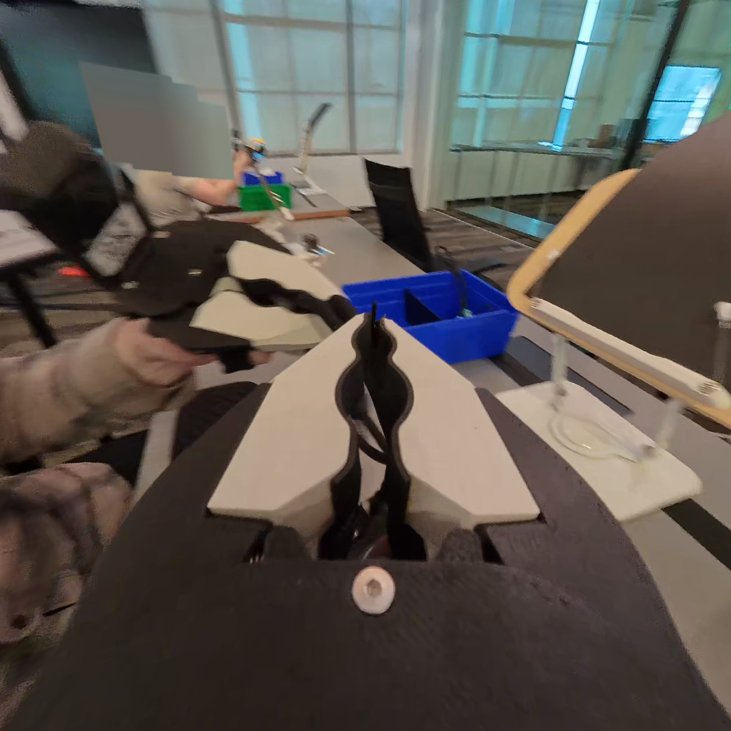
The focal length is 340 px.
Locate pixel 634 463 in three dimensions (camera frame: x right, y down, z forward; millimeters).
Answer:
(347, 125, 443)

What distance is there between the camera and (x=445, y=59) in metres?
4.30

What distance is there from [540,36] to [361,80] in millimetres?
2693

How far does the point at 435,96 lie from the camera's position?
173.18 inches

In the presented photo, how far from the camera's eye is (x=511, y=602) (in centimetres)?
4.9

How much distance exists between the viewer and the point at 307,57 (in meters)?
4.14

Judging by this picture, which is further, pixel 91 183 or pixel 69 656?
pixel 91 183

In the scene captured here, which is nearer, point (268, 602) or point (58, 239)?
point (268, 602)

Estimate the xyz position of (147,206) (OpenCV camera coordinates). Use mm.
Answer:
(-1237, -910, 1953)

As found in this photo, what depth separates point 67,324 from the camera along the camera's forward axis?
235.0cm

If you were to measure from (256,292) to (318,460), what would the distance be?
177 millimetres

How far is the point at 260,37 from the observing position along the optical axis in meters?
3.91

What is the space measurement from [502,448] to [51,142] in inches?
8.56

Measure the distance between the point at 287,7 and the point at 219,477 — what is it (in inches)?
223.43

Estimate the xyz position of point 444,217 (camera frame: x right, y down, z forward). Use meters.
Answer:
(1.122, -2.102, 4.780)

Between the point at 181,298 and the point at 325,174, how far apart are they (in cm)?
534.2

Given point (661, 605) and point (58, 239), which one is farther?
point (58, 239)

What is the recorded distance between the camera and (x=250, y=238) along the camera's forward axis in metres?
0.23

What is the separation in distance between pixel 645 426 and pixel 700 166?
34.6cm

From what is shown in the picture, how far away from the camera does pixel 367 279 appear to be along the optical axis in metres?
1.14

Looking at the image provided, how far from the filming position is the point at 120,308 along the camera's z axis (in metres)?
0.21
